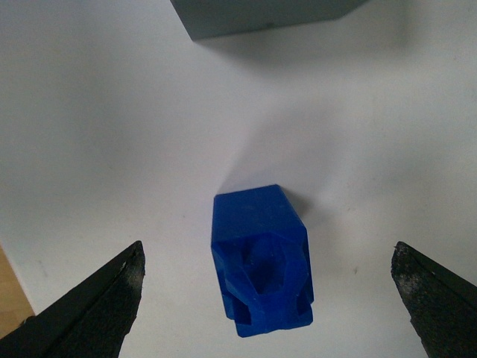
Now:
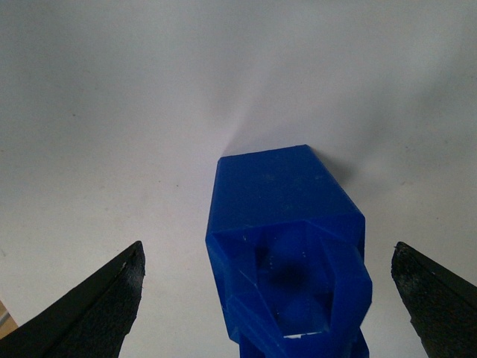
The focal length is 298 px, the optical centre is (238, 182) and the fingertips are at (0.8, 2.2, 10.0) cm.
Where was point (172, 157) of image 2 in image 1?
[180, 196]
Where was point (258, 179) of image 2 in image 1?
[243, 209]
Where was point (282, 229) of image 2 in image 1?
[257, 238]
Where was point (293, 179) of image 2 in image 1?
[265, 207]
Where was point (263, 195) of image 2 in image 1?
[246, 219]
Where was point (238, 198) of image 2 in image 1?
[230, 221]
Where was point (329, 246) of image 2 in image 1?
[286, 248]
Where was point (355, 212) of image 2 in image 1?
[301, 226]
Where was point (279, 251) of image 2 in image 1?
[256, 252]
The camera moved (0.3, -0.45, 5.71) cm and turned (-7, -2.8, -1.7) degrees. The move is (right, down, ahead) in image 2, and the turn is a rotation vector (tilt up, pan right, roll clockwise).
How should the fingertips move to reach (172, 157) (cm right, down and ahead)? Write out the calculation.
Match in image 1: (180, 196)
Lens distortion: small
Corrected for the turn = (180, 196) rotated by (7, 2.8, 1.7) degrees = (195, 158)
Disparity in x = 195 - 172 = 23 px
Pixels from centre = 195 - 238 = -43 px
Depth = (focal length * move right - pixels from centre * move ahead) / disparity = (298 * 0.3 - (-43) * 5.71) / 23 = (89.4 - (-245.53)) / 23 = 334.93 / 23 = 14.6 cm
Right of the camera = (x - centre x) * depth / focal length = (172 - 238) * 14.6 / 298 = -3.2 cm
Down from the camera = (y - centre y) * depth / focal length = (157 - 182) * 14.6 / 298 = -1.2 cm
Offset = (right, down, depth) - fingertips = (-3.2, -1.2, 14.6) - (0.8, 2.2, 10.0) = (-4.0, -3.4, 4.6) cm
Would the fingertips close on that exact spot? no
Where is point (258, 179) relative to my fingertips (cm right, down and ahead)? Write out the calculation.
Match in image 1: (243, 209)
Lens distortion: small
Corrected for the turn = (243, 209) rotated by (7, 2.8, 1.7) degrees = (257, 173)
Disparity in y = 173 - 179 = -6 px, too small to triangulate
Depth ≈ 11.4 cm
Right of the camera = (x - centre x) * depth / focal length = (258 - 238) * 11.4 / 298 = 0.8 cm
Down from the camera = (y - centre y) * depth / focal length = (179 - 182) * 11.4 / 298 = -0.1 cm
Offset = (right, down, depth) - fingertips = (0.8, -0.1, 11.4) - (0.8, 2.2, 10.0) = (0.0, -2.3, 1.4) cm
Would the fingertips close on that exact spot? no
